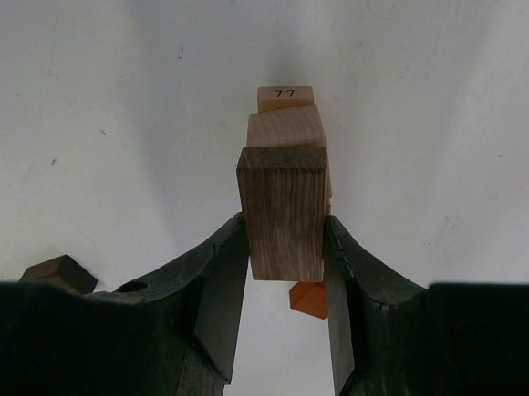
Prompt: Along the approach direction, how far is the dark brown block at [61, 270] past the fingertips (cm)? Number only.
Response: 0.9

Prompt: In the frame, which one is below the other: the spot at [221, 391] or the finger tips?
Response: the spot at [221, 391]

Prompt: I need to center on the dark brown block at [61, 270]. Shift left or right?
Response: left

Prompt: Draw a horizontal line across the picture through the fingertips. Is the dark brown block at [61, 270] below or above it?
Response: below

